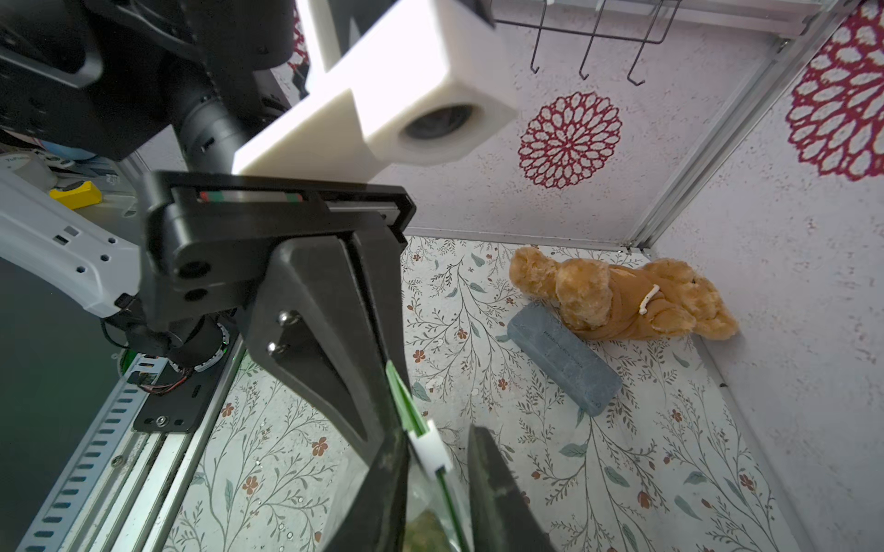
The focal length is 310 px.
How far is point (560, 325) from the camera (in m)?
0.475
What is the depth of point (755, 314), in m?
0.467
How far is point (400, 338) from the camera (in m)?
0.109
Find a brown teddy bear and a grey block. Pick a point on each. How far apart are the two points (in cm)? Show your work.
Brown teddy bear: at (652, 301), depth ≈ 42.6 cm
Grey block: at (566, 359), depth ≈ 44.2 cm
Gap in the image plane ≈ 13.6 cm
Depth gap = 44.2 − 42.6 = 1.6 cm
Total distance = √(gap in the image plane² + depth gap²) = √(13.6² + 1.6²) = 13.7 cm
